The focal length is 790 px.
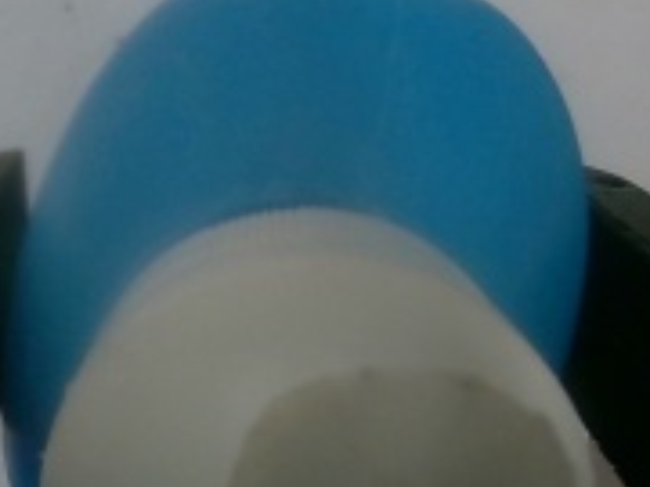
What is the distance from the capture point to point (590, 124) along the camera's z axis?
23.8 centimetres

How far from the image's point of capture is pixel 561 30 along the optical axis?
0.229 m

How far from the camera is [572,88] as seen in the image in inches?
9.23

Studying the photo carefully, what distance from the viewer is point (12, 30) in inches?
8.27

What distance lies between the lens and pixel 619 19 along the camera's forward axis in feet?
0.754
